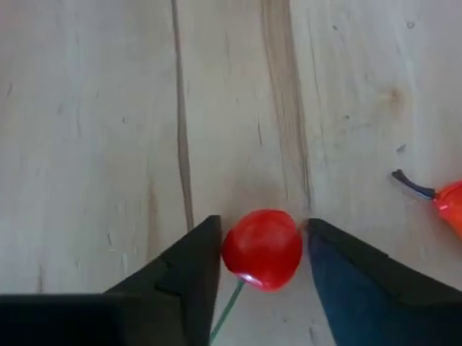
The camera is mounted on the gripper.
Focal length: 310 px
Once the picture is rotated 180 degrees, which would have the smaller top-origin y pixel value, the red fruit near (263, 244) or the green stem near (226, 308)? the green stem
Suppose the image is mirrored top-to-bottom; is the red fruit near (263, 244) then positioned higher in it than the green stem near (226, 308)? no
